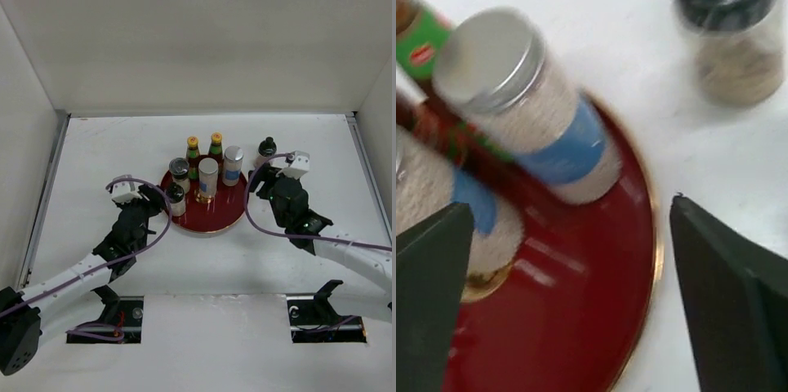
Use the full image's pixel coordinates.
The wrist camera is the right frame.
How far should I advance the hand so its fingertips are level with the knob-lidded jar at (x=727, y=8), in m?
Around 0.140 m to go.
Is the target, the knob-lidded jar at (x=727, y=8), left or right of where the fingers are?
Should be right.
